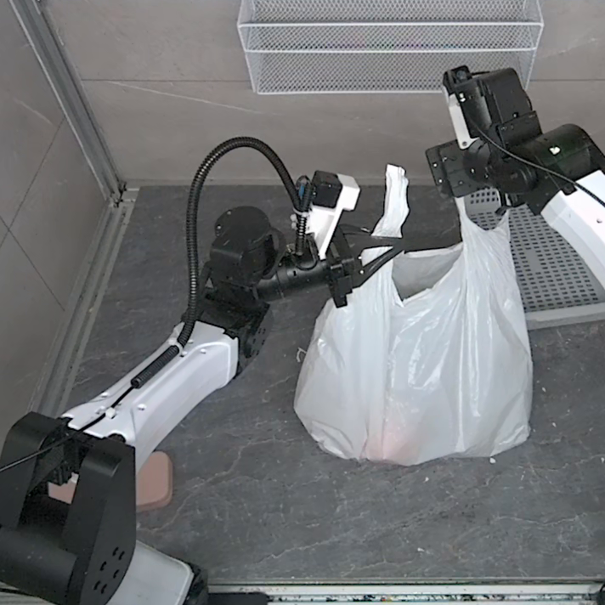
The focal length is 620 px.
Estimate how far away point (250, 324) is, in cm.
63.8
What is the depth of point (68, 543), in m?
0.432
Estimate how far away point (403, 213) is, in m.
0.704
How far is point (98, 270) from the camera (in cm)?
113.2
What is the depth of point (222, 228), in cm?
63.4
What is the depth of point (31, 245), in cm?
98.3
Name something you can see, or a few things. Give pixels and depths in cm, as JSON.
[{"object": "white plastic bag", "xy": [424, 356], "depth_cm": 82.0}, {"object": "pink rectangular block", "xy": [155, 474], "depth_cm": 85.3}]
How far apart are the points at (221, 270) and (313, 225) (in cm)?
11.3
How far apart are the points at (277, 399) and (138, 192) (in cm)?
54.3
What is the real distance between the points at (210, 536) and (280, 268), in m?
0.408
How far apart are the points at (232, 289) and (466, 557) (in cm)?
47.4
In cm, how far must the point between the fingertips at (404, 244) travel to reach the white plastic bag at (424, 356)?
17.1
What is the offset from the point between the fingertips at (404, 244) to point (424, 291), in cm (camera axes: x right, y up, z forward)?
2.9, -6.4, 7.7
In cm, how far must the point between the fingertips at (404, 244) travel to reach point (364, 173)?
10.9
